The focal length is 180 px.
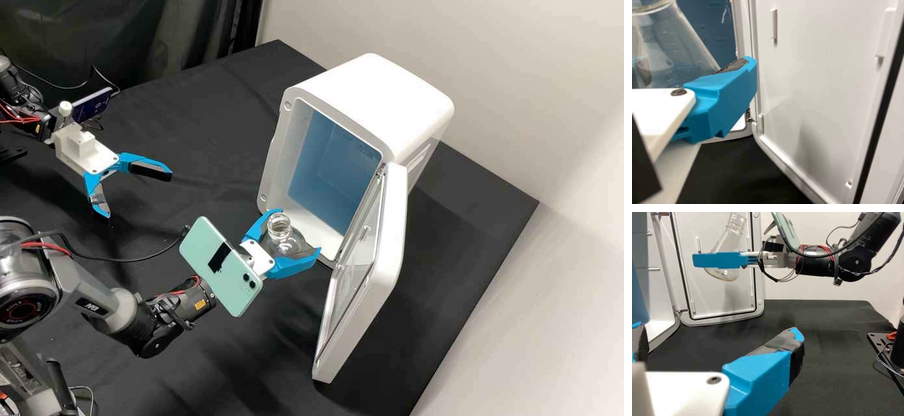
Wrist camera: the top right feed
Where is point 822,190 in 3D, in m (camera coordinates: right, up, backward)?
(0.075, -0.119, -0.252)

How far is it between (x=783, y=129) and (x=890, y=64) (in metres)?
0.19

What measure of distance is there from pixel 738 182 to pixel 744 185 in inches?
0.56

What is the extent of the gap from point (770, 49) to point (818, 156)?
0.16 meters

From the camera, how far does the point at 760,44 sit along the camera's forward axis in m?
0.28

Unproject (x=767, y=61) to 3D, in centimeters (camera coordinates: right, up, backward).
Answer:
(0.2, 6.2, -28.0)

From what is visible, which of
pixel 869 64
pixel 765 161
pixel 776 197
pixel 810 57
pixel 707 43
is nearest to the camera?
pixel 869 64

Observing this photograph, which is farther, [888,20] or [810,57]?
[810,57]

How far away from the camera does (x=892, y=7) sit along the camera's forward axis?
0.13 meters

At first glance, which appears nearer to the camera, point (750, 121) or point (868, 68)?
point (868, 68)

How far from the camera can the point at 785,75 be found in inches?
9.91

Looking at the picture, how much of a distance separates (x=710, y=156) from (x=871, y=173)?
0.953 ft

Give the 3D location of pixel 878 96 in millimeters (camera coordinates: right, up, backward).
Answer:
(90, 5, -150)

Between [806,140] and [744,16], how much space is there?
0.21 metres

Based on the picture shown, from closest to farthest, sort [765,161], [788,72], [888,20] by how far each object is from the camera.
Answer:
[888,20] < [788,72] < [765,161]

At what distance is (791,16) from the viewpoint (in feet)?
0.69

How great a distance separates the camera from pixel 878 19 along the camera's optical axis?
13.7 cm

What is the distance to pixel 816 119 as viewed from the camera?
0.732 ft

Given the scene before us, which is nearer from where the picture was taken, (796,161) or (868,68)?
(868,68)

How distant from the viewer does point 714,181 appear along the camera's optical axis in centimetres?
31.9

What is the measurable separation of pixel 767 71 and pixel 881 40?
170 mm

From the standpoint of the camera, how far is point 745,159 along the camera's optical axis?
1.177 feet

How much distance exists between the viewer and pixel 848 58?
166 millimetres
